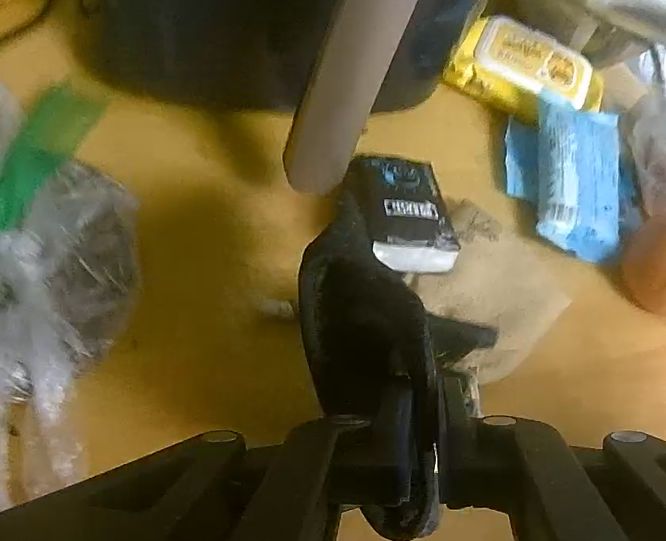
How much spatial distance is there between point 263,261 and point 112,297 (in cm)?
8.0

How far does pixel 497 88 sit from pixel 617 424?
0.253 meters

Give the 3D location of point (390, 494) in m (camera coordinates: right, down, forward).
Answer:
(0.008, 0.035, 0.087)

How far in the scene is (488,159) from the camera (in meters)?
0.397

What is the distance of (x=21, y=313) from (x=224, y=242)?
112mm

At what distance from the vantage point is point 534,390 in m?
0.311

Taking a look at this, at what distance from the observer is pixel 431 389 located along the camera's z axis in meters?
0.113

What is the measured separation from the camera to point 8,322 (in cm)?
21.4

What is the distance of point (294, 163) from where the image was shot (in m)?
0.284

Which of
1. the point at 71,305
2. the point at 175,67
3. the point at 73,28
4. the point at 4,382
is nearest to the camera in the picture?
the point at 4,382

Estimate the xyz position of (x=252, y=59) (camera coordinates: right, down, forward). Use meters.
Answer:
(-0.045, -0.110, 0.294)

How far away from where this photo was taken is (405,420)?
0.101 m

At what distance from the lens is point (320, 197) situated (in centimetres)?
32.7

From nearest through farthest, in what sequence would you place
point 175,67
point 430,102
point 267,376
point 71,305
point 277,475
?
point 277,475
point 71,305
point 267,376
point 175,67
point 430,102

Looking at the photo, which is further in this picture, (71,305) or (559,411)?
(559,411)

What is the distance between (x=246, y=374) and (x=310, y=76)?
0.446 ft

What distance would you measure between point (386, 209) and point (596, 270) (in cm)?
17.8

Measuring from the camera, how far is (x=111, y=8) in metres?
0.278

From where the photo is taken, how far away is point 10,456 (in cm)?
20.0

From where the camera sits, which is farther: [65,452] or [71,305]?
[71,305]

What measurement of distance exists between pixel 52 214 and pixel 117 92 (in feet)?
0.352

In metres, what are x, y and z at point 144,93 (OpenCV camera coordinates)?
(-0.113, -0.102, 0.323)
